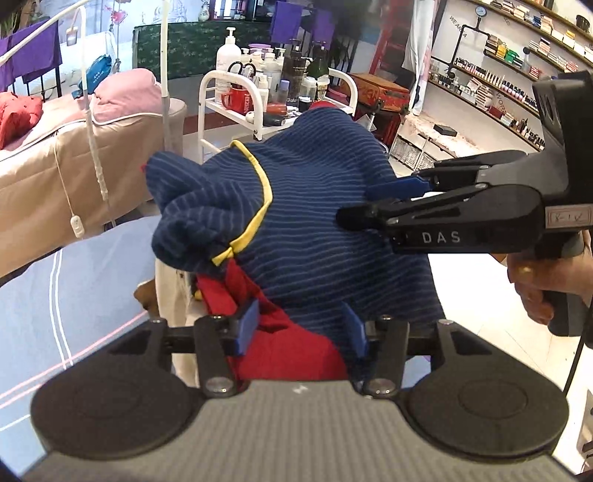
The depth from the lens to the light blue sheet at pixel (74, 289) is 24 cm.
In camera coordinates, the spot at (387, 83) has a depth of 168 cm.
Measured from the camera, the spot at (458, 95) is 161 cm away.
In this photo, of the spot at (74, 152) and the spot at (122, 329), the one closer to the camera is the spot at (122, 329).
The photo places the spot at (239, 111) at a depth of 74 cm.
